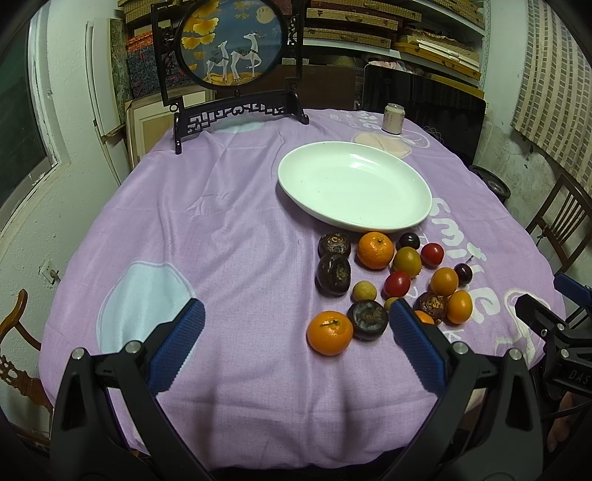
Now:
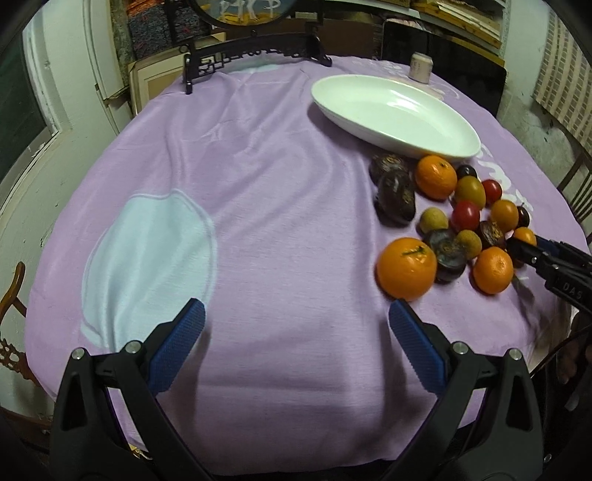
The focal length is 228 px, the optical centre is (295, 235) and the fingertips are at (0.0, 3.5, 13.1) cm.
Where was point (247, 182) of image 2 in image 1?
[220, 261]
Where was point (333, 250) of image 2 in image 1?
[280, 317]
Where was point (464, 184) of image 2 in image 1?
[400, 255]
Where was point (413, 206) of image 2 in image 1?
[347, 281]
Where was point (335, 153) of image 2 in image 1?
[292, 231]
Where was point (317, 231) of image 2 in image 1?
[270, 302]
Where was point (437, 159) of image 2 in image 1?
[376, 236]
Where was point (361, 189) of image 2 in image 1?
[308, 266]
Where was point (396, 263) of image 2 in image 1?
[316, 331]
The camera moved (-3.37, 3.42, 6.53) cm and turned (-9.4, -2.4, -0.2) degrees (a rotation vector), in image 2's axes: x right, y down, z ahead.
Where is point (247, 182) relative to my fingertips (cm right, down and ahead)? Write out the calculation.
Match in image 1: (220, 261)
Lens distortion: too large to triangulate
Depth by eye ~ 19.6 cm
Right of the camera ~ -4.3 cm
Down from the camera ~ -4.7 cm
Offset = (right, down, depth) - fingertips = (-4.3, -4.7, 19.6) - (0.0, 3.5, 13.1) = (-4.3, -8.2, 6.5) cm
Between the fingers? no
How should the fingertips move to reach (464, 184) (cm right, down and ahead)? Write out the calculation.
Match in image 1: (400, 255)
Lens distortion: too large to triangulate
Depth by eye ~ 17.2 cm
Right of the camera ~ 16.4 cm
Down from the camera ~ -4.9 cm
Offset = (right, down, depth) - fingertips = (16.4, -4.9, 17.2) - (0.0, 3.5, 13.1) = (16.4, -8.4, 4.1) cm
Between the fingers? no
